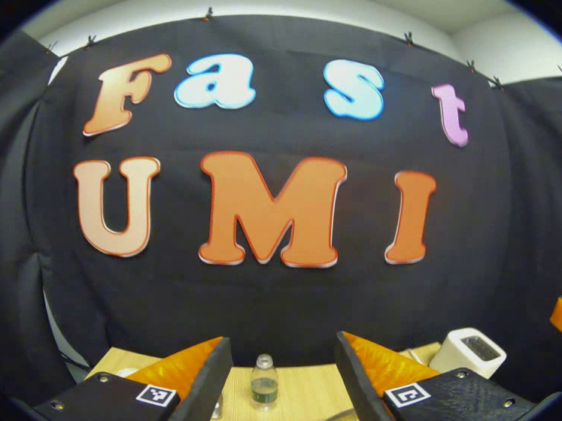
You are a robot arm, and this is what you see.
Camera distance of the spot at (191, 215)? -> 53.8cm
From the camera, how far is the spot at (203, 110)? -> 50.3cm
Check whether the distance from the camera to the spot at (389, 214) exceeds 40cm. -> Yes
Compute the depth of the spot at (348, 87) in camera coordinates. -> 52.6cm
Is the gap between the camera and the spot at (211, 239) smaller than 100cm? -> Yes
